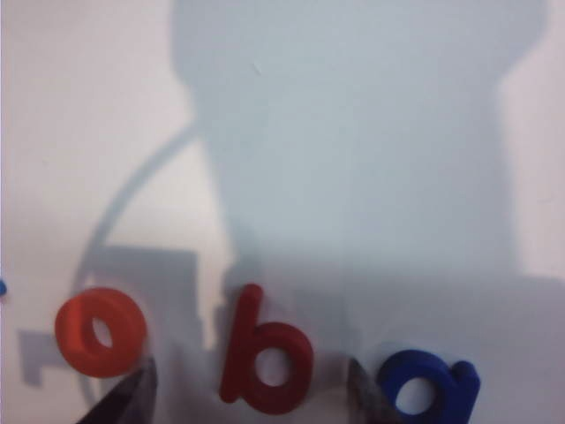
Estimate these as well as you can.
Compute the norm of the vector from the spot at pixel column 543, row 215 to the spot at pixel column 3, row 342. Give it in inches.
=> 5.9
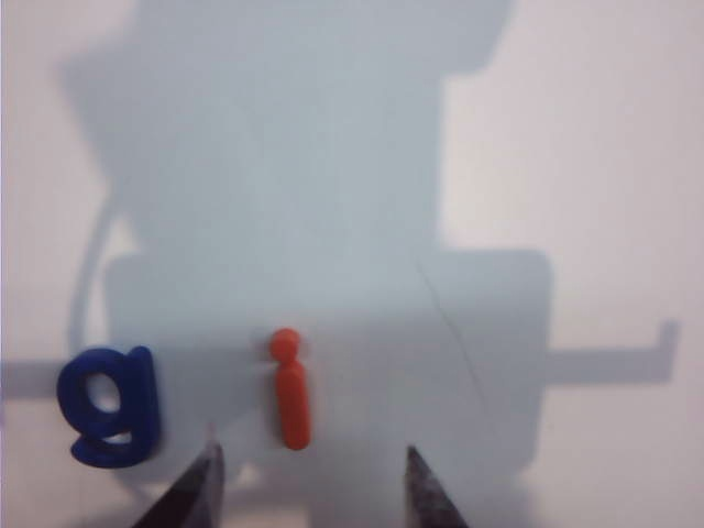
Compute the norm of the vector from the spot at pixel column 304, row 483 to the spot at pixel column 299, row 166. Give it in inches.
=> 3.5
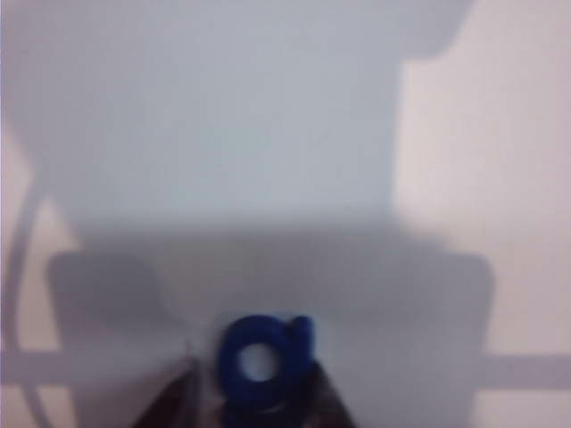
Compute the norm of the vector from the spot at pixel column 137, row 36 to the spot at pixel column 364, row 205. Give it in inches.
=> 2.2
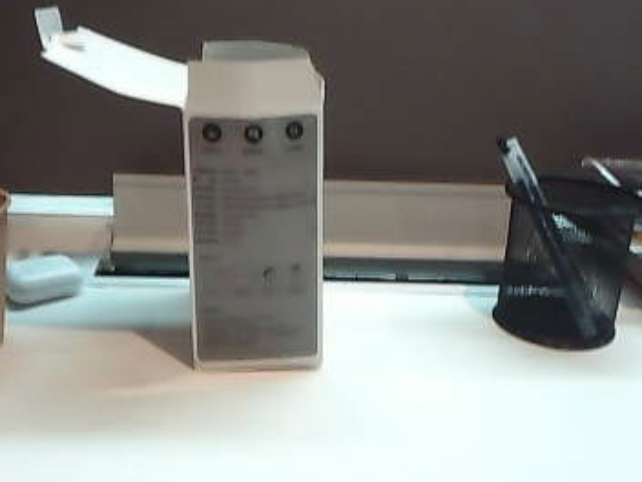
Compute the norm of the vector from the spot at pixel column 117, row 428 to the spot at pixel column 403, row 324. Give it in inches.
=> 8.7
